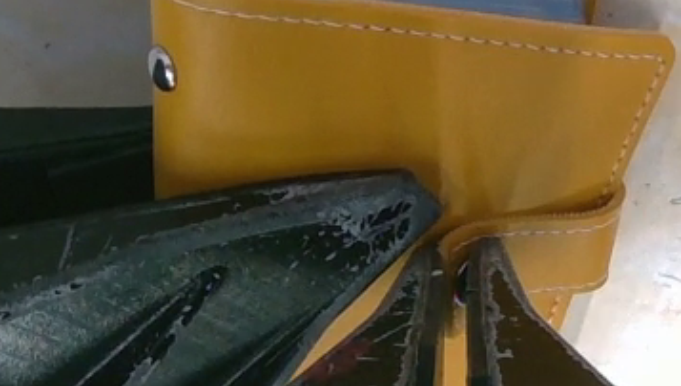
Between the surface at column 88, row 75 and the surface at column 432, row 230, the object deeper in the scene is the surface at column 88, row 75.
The range from the camera to the surface at column 674, row 130 is 143 mm.
From where the picture was taken, the surface at column 61, row 373 is about 125 mm away.
From the viewpoint of this photo, the surface at column 58, row 79 is 176 mm away.
Between the surface at column 136, row 239 and the surface at column 655, row 360, the object deeper in the scene is the surface at column 655, row 360.
